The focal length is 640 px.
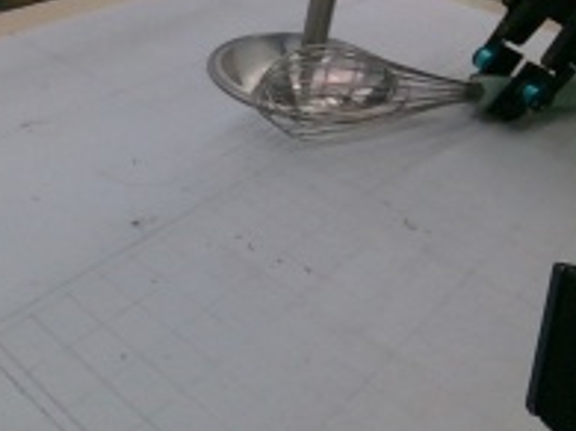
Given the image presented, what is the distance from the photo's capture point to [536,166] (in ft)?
1.443

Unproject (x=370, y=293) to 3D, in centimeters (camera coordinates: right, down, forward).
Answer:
(3.7, 3.7, 31.2)

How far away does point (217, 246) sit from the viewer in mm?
319

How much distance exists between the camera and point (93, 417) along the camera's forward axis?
0.226m

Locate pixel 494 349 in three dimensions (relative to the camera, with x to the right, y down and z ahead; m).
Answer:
(0.087, 0.059, 0.298)

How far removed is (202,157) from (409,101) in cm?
17.6

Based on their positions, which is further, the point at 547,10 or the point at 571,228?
the point at 547,10

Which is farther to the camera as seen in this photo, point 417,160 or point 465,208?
point 417,160

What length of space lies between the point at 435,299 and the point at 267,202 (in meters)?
0.101

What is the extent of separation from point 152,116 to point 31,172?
9.9cm

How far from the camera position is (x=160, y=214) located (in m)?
0.333

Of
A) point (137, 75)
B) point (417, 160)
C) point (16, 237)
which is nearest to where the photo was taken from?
point (16, 237)

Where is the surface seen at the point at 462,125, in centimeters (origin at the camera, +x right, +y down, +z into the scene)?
(11.5, -6.1, 47.3)

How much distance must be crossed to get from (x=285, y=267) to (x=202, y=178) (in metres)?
0.083

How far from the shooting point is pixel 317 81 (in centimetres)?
47.8

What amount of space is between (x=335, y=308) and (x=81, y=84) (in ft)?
0.829

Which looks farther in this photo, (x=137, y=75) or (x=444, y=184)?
(x=137, y=75)

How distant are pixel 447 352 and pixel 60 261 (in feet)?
0.584

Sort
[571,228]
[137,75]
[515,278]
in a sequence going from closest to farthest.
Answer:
[515,278] < [571,228] < [137,75]

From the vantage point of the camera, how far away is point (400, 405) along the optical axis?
0.262 m

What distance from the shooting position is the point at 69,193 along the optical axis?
33.3 centimetres

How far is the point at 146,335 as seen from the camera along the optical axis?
26.4 cm

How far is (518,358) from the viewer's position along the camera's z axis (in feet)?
0.974
